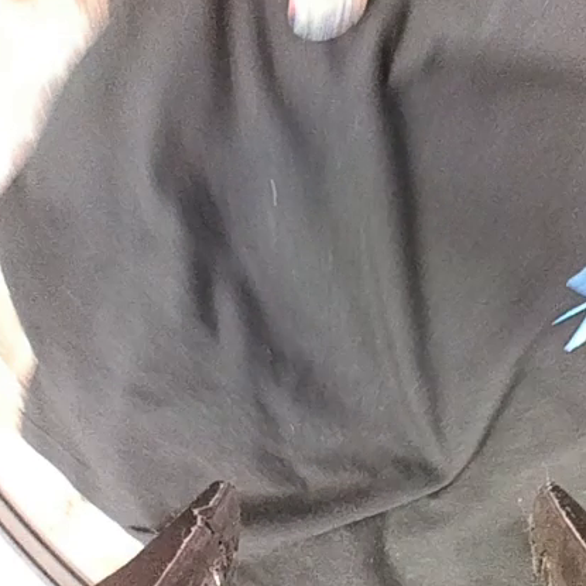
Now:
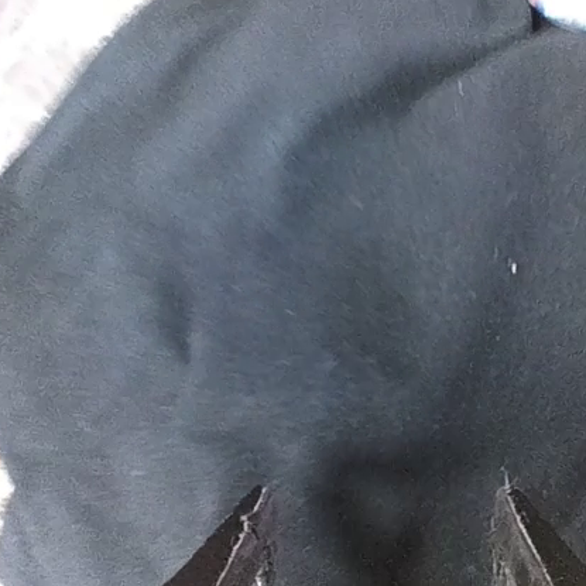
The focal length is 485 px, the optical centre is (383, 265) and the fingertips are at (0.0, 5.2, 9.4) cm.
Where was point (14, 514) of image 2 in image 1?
[37, 381]
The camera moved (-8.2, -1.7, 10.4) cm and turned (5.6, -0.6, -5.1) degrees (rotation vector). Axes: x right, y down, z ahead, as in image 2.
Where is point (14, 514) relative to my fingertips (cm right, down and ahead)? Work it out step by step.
Match in image 1: (37, 381)
Lens distortion: too large to triangulate
Depth by eye ≈ 12.6 cm
Right of the camera ≈ -13.6 cm
Down from the camera ≈ 9.2 cm
From the fingertips = (right, down, depth) - fingertips = (-13.6, 9.2, 12.6) - (0.0, 5.2, 9.4) = (-13.6, 4.0, 3.2) cm
Is that point where the fingertips would close? no
